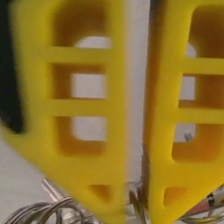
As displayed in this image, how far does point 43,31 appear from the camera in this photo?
0.222ft

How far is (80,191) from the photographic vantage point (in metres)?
0.081

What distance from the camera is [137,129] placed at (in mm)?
253

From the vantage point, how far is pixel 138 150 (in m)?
0.249

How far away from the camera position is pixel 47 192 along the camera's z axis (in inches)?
9.95

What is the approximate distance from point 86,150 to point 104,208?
1.4cm

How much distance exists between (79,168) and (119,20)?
0.105 ft

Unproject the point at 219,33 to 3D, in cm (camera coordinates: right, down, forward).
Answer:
(2.2, -1.6, 7.5)

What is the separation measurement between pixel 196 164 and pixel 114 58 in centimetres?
2.9

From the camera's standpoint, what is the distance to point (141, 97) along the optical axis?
259mm

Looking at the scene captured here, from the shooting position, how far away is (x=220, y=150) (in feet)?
0.250

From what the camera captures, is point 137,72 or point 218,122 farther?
point 137,72

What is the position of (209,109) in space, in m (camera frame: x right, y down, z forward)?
(0.020, -0.001, 0.074)

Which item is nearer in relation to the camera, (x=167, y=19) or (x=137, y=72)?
(x=167, y=19)

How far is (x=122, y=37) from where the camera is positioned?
67 mm

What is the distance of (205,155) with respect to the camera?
0.079 metres

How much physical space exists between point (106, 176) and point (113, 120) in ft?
0.044

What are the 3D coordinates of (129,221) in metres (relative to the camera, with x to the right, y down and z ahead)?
(0.004, 0.026, 0.087)

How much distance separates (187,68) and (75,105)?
2.3 centimetres

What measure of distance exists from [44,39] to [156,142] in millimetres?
30
